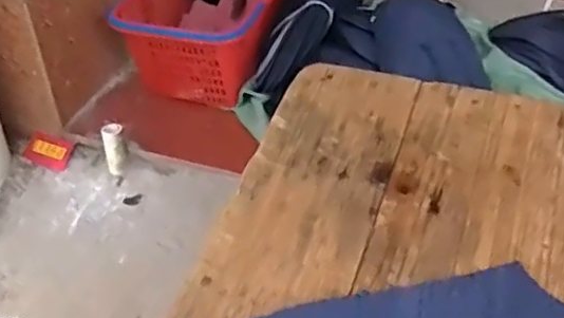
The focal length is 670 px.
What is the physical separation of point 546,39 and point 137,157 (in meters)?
0.707

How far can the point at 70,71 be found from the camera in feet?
3.513

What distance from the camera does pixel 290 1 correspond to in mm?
1172

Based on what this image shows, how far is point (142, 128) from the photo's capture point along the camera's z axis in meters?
1.126

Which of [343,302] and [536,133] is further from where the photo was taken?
[536,133]

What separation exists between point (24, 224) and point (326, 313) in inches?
29.00

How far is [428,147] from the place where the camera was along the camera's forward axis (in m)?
0.464

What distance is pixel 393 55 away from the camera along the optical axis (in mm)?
1007

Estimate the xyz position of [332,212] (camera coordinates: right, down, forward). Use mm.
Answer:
(31, 33, 439)

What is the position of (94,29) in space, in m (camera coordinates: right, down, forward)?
(-0.311, -0.215, 1.070)

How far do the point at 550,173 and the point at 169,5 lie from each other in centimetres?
86.9

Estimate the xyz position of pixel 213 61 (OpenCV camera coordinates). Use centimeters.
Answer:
(-11.0, -15.7, 105.6)

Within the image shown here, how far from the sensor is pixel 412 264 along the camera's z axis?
40.8cm

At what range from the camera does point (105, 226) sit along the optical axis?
98.6 centimetres

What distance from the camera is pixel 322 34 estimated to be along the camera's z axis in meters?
1.043

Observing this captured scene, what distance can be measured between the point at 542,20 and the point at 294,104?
82.1 centimetres

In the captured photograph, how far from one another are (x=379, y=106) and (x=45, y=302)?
23.90 inches

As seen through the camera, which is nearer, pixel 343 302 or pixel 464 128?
pixel 343 302

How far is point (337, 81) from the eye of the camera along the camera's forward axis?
0.517 metres

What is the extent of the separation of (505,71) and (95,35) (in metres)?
0.672
